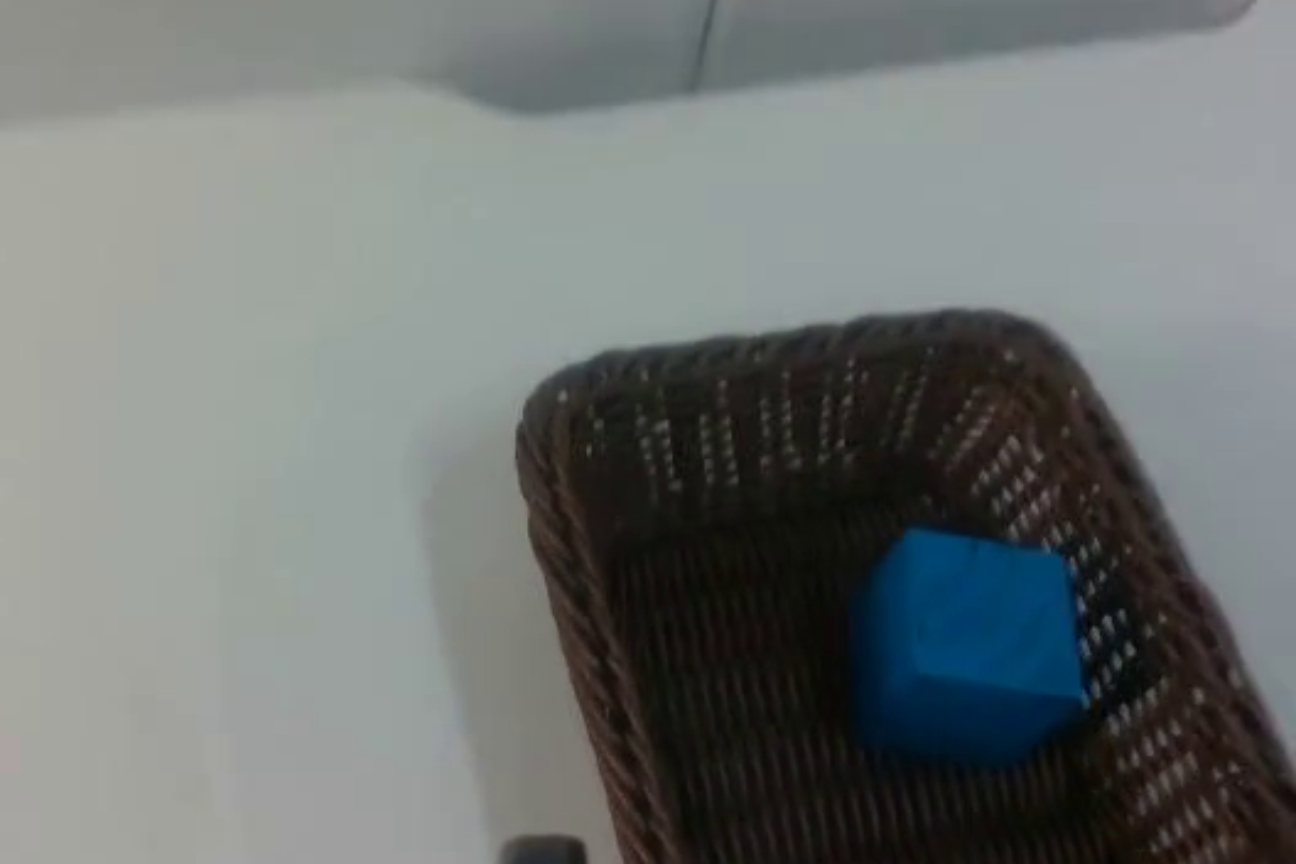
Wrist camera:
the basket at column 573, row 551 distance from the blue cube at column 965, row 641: 11.5 cm
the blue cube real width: 7.0 cm
